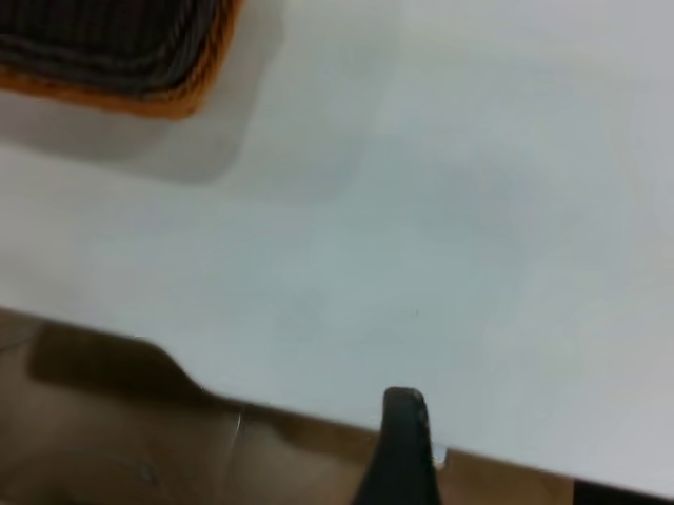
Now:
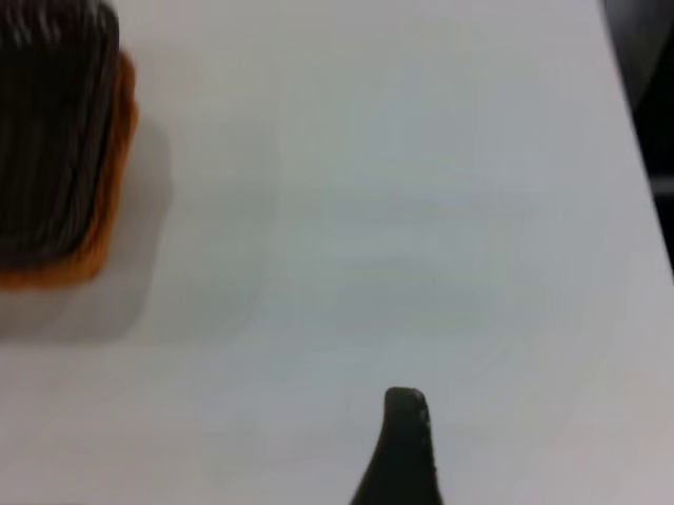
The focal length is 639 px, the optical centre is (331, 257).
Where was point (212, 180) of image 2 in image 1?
[327, 36]
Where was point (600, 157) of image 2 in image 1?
out of view
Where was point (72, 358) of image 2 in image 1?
[157, 196]
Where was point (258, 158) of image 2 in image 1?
[382, 20]
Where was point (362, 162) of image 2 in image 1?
[496, 48]
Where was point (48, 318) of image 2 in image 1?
[139, 150]
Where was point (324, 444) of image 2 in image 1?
[389, 339]
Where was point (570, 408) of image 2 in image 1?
[651, 362]
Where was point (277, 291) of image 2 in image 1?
[373, 174]
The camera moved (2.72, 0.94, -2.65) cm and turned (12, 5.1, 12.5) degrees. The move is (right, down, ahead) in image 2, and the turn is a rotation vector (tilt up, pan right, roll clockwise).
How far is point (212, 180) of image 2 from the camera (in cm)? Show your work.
Match in image 1: (327, 36)
Lens distortion: small
With the camera's turn undone = (327, 36) rotated by (-12, -5.1, -12.5) degrees = (240, 188)
Shift in x = 240 - 212 = 28 px
Pixels from centre = 240 - 331 = -91 px
Depth = (focal length * move right - pixels from centre * move ahead) / shift = (639 * 2.72 - (-91) * (-2.65)) / 28 = (1738.08 - 241.15) / 28 = 1496.93 / 28 = 53.5 cm
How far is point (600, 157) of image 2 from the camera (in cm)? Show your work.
Match in image 1: out of view, so can't triangulate
Depth by eye: about 56.4 cm
